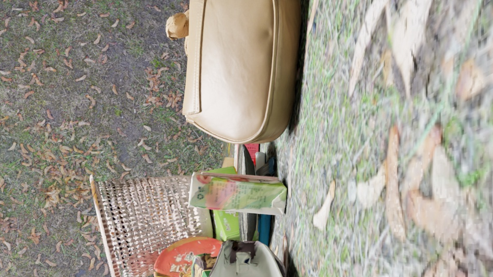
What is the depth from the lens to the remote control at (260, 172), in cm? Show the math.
Opposite edges: (260, 151), (260, 231)
Real size across the view ≈ 13.9 cm
Size in pixels = 231 - 151 = 80 px
Focal length ≈ 480 px
Depth = focal length · real size / size in pixels = 480 · 13.9 / 80 = 83.4 cm
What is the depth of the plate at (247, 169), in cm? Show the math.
Opposite edges: (244, 145), (246, 241)
Real size across the view ≈ 15.4 cm
Size in pixels = √((246 - 244)² + (241 - 145)²) = 96 px
Depth = focal length · real size / size in pixels = 480 · 15.4 / 96 = 77.0 cm
